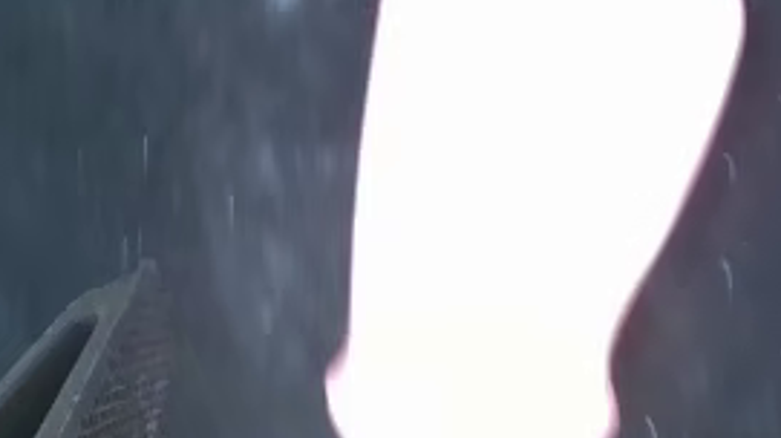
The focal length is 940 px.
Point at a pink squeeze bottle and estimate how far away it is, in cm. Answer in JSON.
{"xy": [557, 24], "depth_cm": 12.8}
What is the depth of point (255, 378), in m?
0.180
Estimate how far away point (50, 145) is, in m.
0.165
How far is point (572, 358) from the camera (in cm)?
15.5
